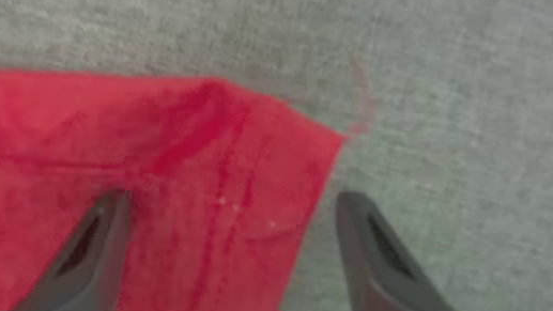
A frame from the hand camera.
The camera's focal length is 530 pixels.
1. How far away does the spot at pixel (x=205, y=56) sit from the point where this was shot? Measure in centimetres. Answer in a sentence.
Measured from the camera, the spot at pixel (x=205, y=56) is 10.1 centimetres away.
2. Give the depth of the spot at pixel (x=190, y=252) relative to the camera. Measure in centimetres. Answer in a sentence.
In this image, the depth of the spot at pixel (x=190, y=252) is roughly 10.0 centimetres.
3. How far apart are the spot at pixel (x=190, y=252) and the spot at pixel (x=241, y=246) in real space, point to point? Measure in centimetres. Answer in a sentence.
The distance from the spot at pixel (x=190, y=252) to the spot at pixel (x=241, y=246) is 1.0 centimetres.
4. How far is the spot at pixel (x=547, y=213) from me, looking through this camera? Measure in centimetres. Answer in a sentence.
From where the picture was taken, the spot at pixel (x=547, y=213) is about 12.3 centimetres away.
5. What is the distance between the camera and the spot at pixel (x=444, y=56)? Measure in centimetres. Answer in a sentence.
The distance from the camera to the spot at pixel (x=444, y=56) comes out to 11.4 centimetres.
6. Camera-to-spot at pixel (x=451, y=17) range? Measure in centimetres. Answer in a sentence.
The spot at pixel (x=451, y=17) appears at a camera distance of 11.4 centimetres.
7. Distance of the spot at pixel (x=241, y=246) from the lens? Measure in centimetres. Answer in a sentence.
The spot at pixel (x=241, y=246) lies at roughly 10.1 centimetres from the camera.
